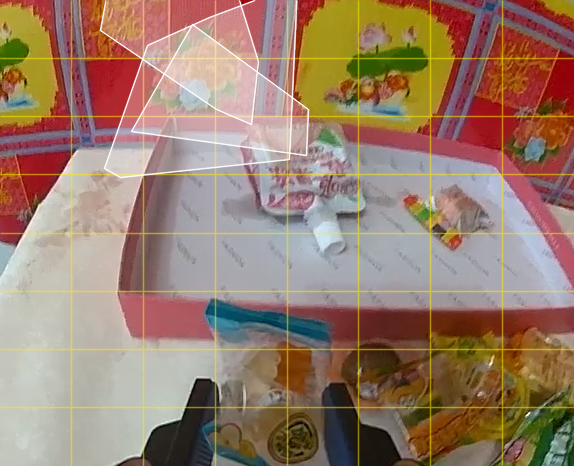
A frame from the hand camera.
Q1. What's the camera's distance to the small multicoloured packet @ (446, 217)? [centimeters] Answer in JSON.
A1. {"value_cm": 26.6}

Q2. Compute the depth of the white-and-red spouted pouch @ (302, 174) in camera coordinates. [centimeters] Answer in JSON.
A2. {"value_cm": 25.3}

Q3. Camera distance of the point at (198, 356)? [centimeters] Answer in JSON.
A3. {"value_cm": 18.1}

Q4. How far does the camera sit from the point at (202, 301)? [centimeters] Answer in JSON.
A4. {"value_cm": 16.8}

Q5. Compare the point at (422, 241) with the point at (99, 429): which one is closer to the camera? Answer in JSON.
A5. {"value": "point at (99, 429)"}

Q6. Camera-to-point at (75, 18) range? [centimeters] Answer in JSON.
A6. {"value_cm": 23.6}

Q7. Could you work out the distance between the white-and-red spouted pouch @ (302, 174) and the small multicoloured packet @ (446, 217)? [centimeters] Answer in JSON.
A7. {"value_cm": 10.4}

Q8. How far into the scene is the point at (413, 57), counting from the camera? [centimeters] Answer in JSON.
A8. {"value_cm": 27.8}

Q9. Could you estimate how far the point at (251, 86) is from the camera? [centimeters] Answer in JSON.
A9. {"value_cm": 29.2}

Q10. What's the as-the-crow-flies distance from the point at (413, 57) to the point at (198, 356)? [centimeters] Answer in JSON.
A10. {"value_cm": 25.6}

